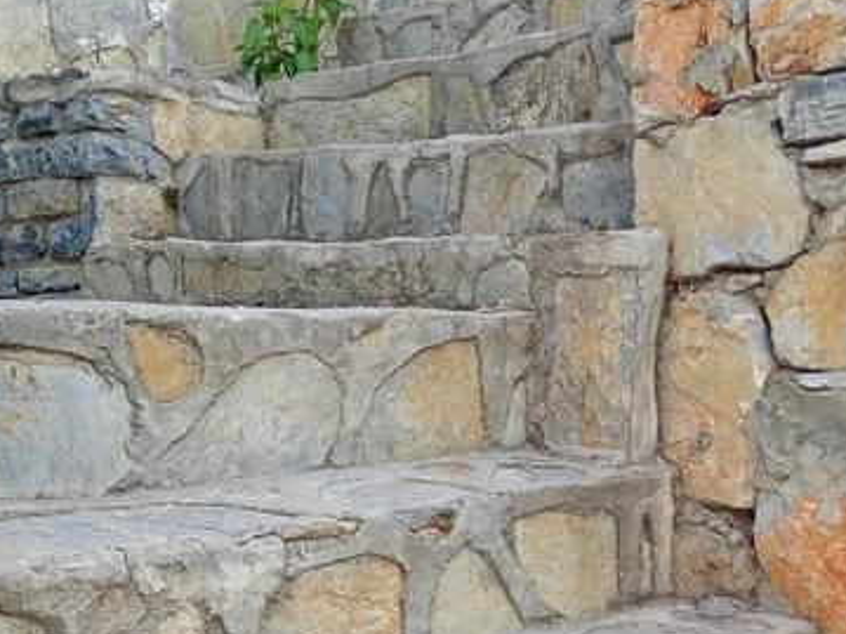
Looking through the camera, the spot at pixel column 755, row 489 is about 304 centimetres away.
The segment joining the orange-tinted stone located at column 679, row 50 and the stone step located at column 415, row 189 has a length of 77 centimetres.
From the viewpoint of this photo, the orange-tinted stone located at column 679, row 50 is 308 centimetres away.
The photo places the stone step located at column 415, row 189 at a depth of 368 centimetres.
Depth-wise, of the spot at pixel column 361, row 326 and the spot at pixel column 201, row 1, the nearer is the spot at pixel column 361, row 326.
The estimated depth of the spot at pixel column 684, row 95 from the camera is 308 centimetres.
